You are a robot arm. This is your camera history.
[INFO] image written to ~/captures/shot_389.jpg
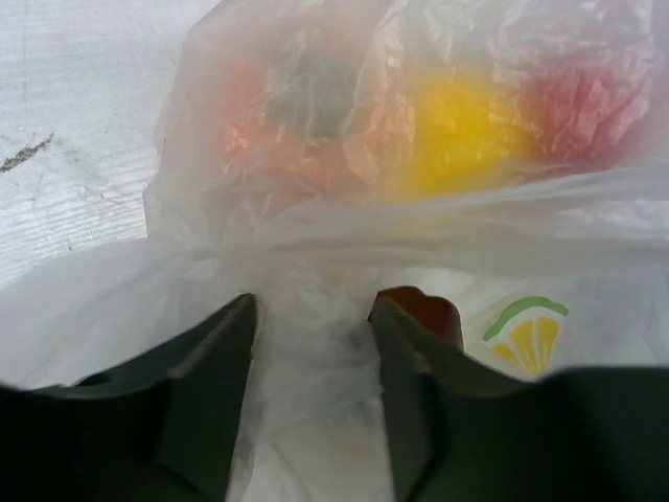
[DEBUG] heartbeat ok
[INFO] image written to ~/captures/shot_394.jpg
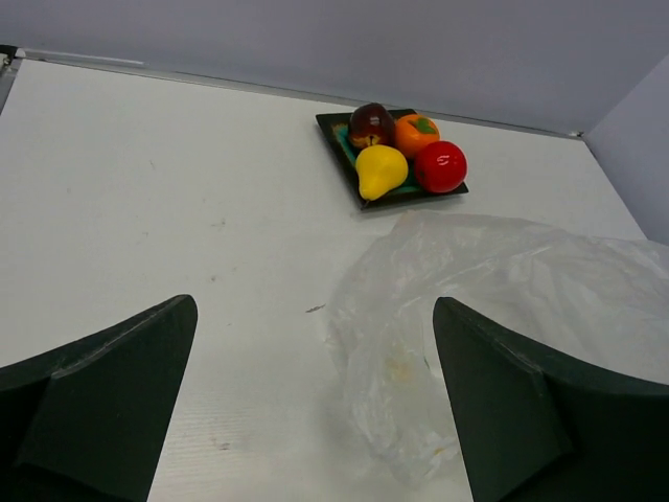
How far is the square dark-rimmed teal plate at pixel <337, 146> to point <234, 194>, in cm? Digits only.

17.5

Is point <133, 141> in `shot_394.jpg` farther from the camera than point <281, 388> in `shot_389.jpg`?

Yes

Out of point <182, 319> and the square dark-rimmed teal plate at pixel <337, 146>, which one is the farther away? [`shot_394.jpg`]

square dark-rimmed teal plate at pixel <337, 146>

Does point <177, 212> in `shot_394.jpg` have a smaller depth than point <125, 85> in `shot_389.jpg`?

No

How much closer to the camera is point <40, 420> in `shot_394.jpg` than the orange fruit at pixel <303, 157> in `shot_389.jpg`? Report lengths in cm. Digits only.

14.9

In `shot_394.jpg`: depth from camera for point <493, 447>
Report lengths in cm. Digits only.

9.6

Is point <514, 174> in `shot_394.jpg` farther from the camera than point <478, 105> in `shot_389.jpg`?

Yes

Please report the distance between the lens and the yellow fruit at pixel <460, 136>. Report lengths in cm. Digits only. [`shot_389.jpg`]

24.3

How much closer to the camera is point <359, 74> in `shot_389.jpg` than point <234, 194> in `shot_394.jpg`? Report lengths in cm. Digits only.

36.1

